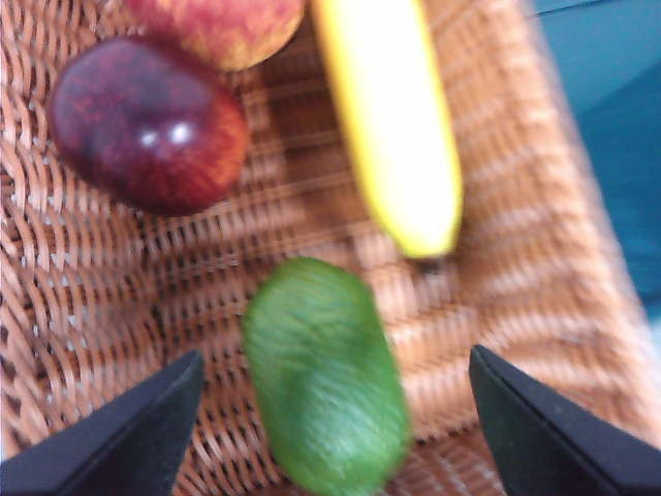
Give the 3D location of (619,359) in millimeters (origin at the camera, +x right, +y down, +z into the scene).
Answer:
(90, 36, 152)

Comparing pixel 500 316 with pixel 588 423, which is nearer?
pixel 588 423

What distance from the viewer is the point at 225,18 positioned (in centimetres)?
16.6

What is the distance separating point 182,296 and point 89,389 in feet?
0.17

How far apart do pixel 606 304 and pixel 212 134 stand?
143 mm

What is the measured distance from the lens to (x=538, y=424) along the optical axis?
87 mm

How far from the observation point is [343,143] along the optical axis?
214 millimetres

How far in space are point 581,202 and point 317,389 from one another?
108 millimetres

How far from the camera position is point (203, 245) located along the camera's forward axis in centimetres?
20.5

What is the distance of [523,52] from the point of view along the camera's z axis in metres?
0.17

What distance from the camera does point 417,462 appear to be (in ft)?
0.63

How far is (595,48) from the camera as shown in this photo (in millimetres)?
237

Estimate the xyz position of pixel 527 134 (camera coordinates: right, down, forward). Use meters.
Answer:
(0.067, -0.040, 0.167)

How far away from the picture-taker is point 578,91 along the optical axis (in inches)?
9.19

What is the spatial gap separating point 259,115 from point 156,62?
0.07 meters

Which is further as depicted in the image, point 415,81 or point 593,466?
point 415,81

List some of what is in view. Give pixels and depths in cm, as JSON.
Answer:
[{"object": "avocado", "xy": [325, 380], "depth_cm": 14.5}, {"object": "smooth yellow banana", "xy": [394, 123], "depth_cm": 17.4}, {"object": "dark maroon round fruit", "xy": [149, 123], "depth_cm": 15.1}]

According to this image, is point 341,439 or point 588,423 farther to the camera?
point 341,439
